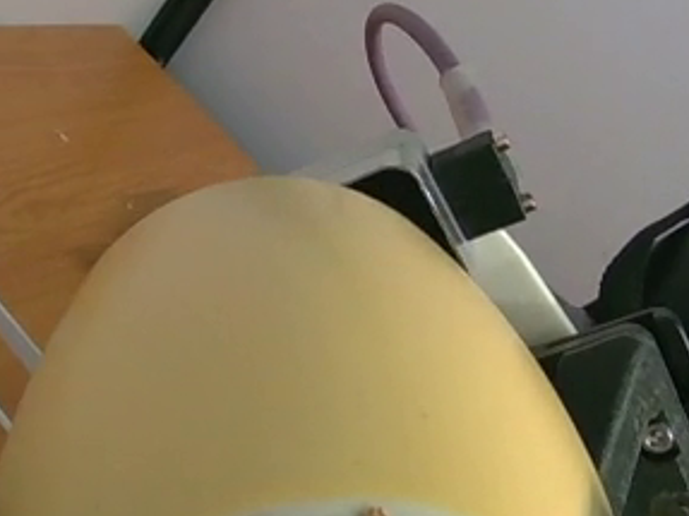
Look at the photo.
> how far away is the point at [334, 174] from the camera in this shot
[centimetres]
22.8 cm
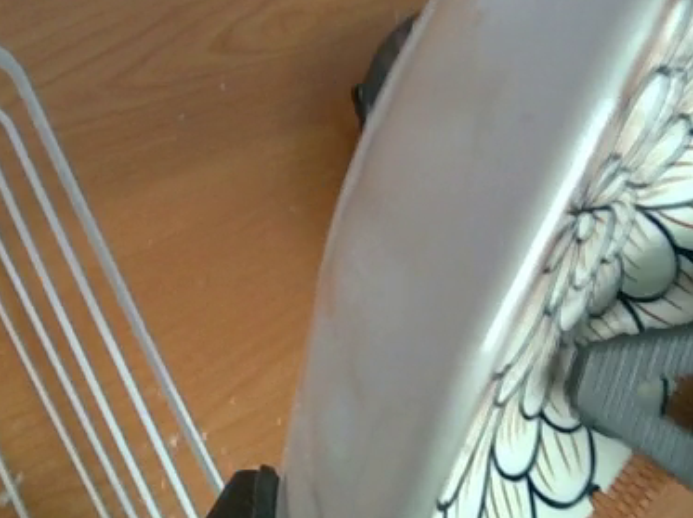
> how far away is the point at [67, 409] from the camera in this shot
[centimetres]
34.3 cm
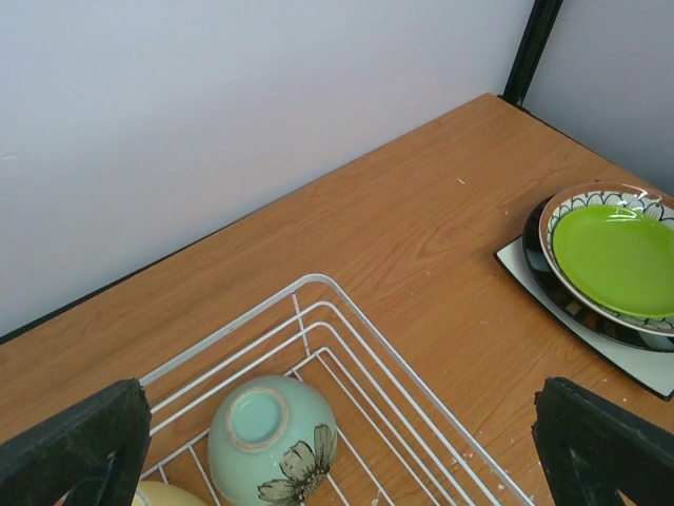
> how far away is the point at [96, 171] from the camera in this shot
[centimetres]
40.6 cm
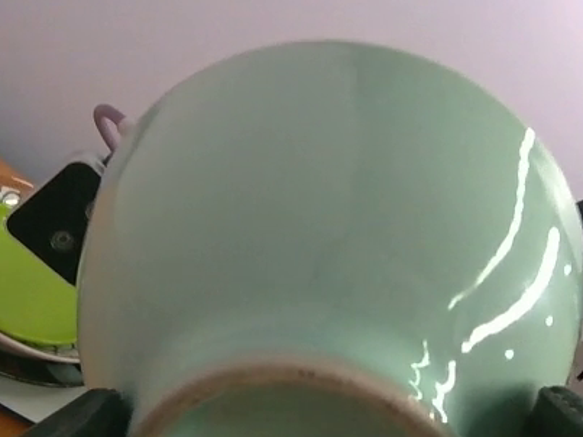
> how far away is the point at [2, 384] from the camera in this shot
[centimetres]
40.8 cm
